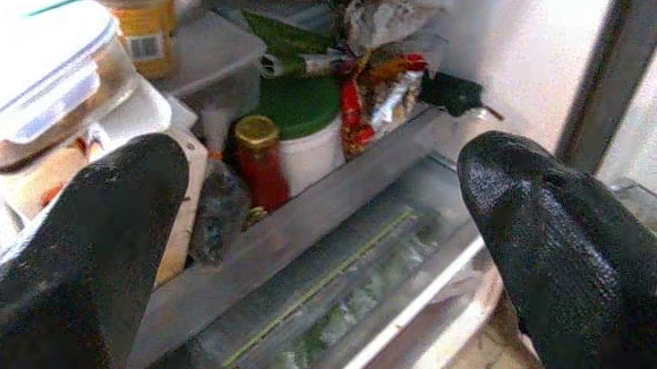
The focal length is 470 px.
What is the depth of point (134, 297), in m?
0.08
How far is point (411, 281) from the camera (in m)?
0.51
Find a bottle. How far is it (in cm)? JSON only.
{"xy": [255, 131], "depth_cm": 40.9}
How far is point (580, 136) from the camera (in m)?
0.45
